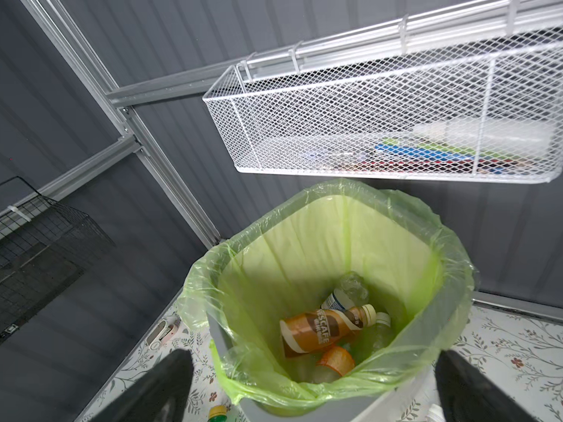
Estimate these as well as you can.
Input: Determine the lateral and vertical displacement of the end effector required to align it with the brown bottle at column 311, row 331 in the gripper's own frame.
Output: 0.1in to the left, 9.4in down.
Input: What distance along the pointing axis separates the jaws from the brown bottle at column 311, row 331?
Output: 8.6in.
